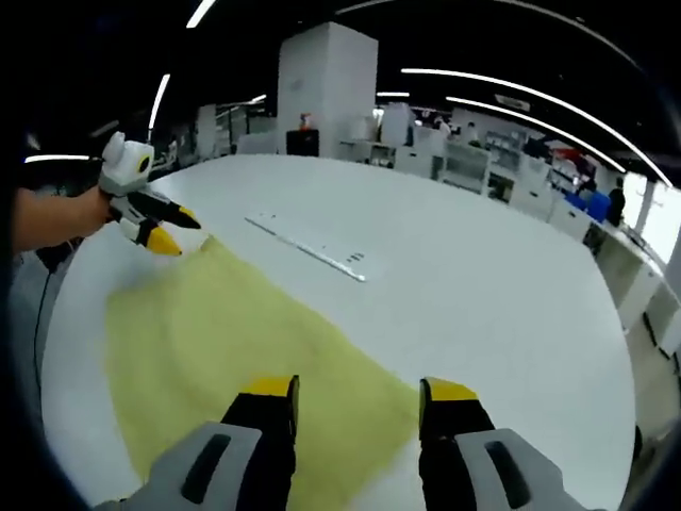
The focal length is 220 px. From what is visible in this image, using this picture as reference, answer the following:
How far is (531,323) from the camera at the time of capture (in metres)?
0.20

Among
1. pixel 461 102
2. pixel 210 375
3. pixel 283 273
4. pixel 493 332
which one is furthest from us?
pixel 461 102

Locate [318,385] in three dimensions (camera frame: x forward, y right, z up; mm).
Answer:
(149, -24, -84)

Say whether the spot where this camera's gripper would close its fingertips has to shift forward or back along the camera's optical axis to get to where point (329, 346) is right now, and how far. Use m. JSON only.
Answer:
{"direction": "forward", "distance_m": 0.051}

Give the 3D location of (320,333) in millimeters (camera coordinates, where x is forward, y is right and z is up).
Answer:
(190, -26, -54)

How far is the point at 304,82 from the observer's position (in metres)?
2.10

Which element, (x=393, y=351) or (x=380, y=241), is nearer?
(x=393, y=351)

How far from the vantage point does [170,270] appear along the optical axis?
0.817 feet

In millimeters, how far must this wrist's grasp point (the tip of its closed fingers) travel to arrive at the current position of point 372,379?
41

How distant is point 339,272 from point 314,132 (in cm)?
261.2

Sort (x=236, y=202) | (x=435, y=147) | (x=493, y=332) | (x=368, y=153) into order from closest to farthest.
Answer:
(x=493, y=332) < (x=236, y=202) < (x=435, y=147) < (x=368, y=153)

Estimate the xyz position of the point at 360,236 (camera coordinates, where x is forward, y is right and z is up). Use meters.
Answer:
(0.342, 0.014, 0.053)

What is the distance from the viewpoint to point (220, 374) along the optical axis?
14.7 cm

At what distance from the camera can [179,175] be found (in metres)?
1.00

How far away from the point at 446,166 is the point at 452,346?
77.91 inches

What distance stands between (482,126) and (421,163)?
433.8 cm

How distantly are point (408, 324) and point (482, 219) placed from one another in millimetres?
379

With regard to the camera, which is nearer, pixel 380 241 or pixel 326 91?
pixel 380 241

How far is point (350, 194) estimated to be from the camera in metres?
0.51

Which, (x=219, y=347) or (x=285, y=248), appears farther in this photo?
(x=285, y=248)

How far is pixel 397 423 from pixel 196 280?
0.881 ft

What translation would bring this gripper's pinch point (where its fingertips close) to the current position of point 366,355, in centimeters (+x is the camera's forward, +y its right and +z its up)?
(5.0, 0.1, -1.4)

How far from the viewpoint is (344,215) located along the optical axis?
0.41m

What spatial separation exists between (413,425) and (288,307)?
15.5cm

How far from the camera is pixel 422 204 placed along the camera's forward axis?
482 millimetres

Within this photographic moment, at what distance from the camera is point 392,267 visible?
280mm

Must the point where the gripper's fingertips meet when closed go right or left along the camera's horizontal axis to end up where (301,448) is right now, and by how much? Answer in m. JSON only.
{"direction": "left", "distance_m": 0.043}
